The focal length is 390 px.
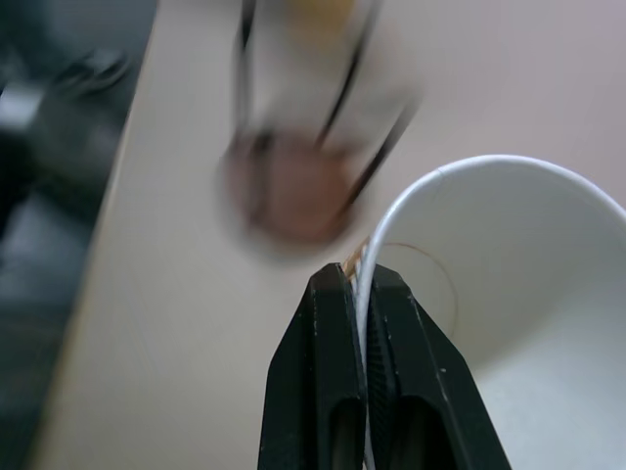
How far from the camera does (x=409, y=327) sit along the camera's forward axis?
2.63 inches

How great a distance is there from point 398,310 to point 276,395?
0.026 metres

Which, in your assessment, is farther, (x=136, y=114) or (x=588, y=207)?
(x=136, y=114)

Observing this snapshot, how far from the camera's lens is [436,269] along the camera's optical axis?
0.137 meters

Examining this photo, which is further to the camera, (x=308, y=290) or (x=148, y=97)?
(x=148, y=97)

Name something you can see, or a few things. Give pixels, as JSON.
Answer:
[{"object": "cup wall", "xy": [489, 284]}]

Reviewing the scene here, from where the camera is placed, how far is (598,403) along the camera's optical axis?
0.364 feet

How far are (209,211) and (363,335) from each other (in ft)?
0.698

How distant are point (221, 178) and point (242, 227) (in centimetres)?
3.9

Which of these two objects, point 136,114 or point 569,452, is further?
point 136,114

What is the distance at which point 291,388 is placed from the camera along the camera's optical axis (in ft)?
0.200

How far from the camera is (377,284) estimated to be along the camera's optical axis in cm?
7.5

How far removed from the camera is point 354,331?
6.6 cm

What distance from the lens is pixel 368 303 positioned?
2.87 inches

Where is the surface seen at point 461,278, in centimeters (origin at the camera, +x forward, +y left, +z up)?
(13.6, -5.3, -1.4)

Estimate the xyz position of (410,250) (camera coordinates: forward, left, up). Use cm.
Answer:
(13.1, -3.4, -0.4)

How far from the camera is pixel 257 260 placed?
0.257 m
